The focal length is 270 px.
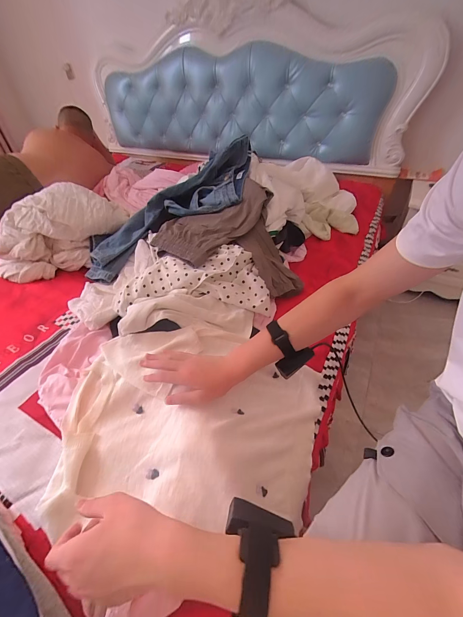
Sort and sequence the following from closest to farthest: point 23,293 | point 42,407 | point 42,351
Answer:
point 42,407 < point 42,351 < point 23,293

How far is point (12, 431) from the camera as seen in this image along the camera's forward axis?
514 millimetres

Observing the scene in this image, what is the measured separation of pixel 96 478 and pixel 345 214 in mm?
1096

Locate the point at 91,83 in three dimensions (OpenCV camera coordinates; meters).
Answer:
(-0.924, -1.485, 1.789)

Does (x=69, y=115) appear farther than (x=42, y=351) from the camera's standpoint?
Yes

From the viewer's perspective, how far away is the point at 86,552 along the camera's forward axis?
0.247m

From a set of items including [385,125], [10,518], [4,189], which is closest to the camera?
[10,518]

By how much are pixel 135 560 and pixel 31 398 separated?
0.465 m

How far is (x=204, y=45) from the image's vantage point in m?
1.369

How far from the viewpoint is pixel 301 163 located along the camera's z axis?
1223mm

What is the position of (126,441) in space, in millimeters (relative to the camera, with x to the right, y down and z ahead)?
(-180, 228, 466)

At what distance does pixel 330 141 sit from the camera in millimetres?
1296

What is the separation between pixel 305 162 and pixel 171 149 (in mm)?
981

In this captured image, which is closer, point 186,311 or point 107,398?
point 107,398

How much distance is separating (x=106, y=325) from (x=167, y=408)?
0.322 metres

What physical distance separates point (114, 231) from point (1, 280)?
1.337 feet

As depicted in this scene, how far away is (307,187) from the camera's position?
113.5 cm

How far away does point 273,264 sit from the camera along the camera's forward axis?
2.567ft

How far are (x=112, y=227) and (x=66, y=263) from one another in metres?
0.197

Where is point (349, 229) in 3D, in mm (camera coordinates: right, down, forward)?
(449, -298, 1031)

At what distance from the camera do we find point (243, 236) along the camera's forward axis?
0.761m

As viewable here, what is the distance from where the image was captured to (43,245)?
894 millimetres

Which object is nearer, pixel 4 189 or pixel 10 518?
pixel 10 518
